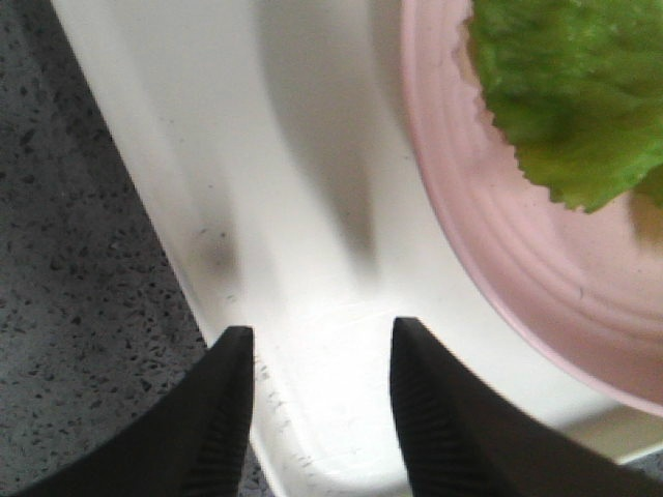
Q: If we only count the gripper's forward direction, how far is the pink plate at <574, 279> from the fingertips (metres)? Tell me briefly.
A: 0.035 meters forward.
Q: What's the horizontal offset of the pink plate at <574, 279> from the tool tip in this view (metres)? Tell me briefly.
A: 0.076 meters right, approximately.
